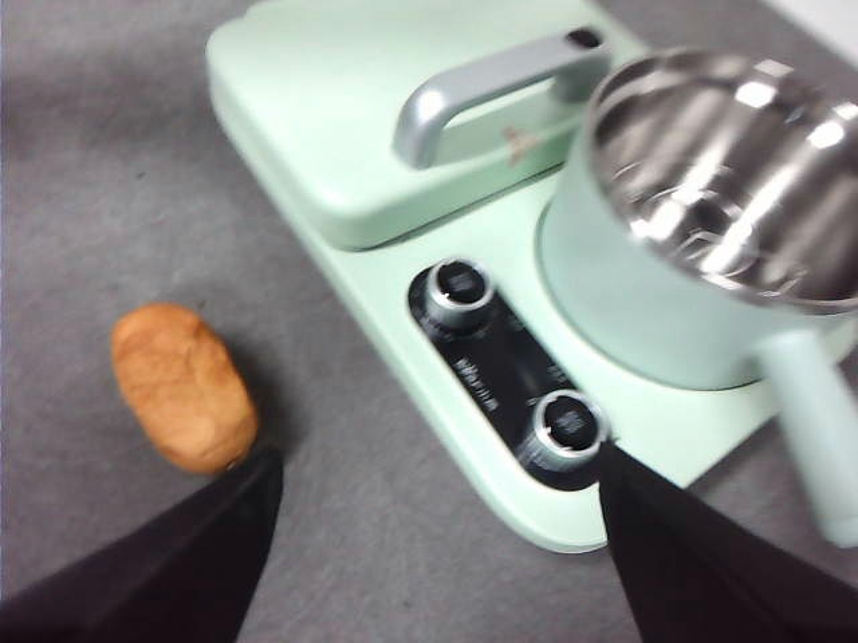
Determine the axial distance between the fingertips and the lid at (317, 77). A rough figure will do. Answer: Around 0.26m forward.
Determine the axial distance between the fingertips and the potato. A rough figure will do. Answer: Around 0.15m forward.
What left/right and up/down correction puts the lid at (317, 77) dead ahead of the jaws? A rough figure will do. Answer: Translate 0.07m to the left and 0.08m up.
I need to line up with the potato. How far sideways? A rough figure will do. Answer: Approximately 0.12m to the left.
